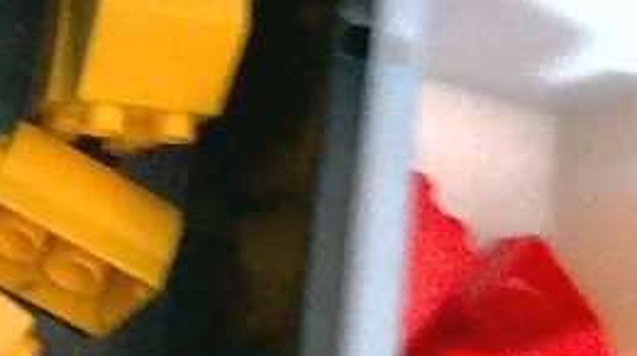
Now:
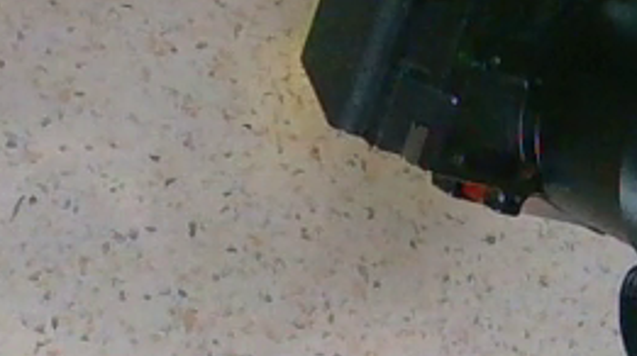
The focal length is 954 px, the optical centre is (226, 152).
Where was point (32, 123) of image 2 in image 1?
out of view
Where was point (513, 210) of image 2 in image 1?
out of view
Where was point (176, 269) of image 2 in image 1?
out of view
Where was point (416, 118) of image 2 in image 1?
out of view
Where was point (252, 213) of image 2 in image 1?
out of view
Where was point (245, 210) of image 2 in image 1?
out of view
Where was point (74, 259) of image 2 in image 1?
out of view
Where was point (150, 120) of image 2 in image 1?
out of view
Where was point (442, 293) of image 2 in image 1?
out of view
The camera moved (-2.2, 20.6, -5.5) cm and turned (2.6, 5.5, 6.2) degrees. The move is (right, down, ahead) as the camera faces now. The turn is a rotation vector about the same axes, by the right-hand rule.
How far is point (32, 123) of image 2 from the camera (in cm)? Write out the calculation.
Match in image 1: out of view, so can't triangulate
Estimated depth ≈ 24.8 cm
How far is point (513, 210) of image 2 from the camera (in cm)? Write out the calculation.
Match in image 1: out of view, so can't triangulate
Estimated depth ≈ 21.9 cm
